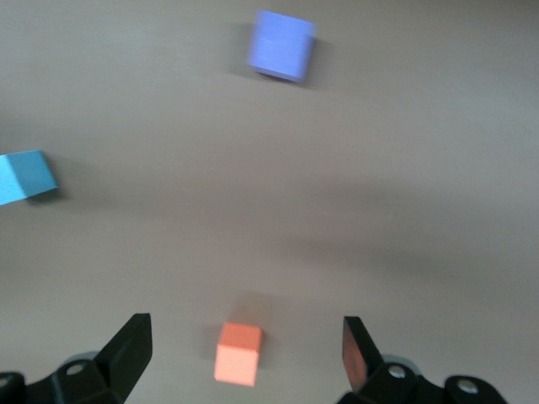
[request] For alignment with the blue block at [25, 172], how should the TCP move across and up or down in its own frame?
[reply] 13 inches left, 3 inches up
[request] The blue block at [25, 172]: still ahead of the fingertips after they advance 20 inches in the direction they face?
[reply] no
